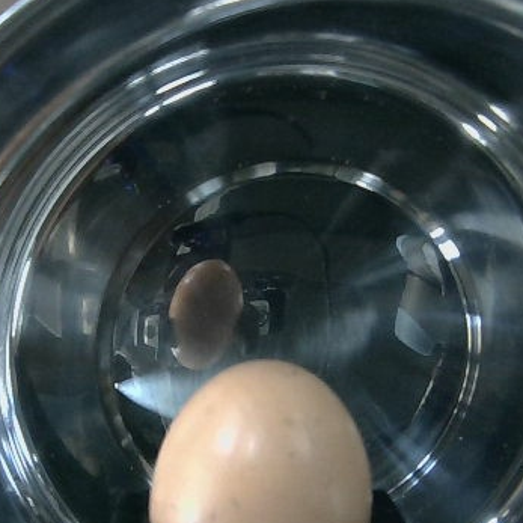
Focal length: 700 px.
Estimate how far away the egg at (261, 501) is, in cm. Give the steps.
Real size ≈ 4.2 cm
Edges: (151, 501), (370, 501)
Apparent size = 370 - 151 = 219 px
Distance = focal length · real size / apparent size = 700 · 4.2 / 219 = 13.4 cm
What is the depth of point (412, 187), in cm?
23.5
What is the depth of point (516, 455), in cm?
23.5
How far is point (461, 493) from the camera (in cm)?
24.4
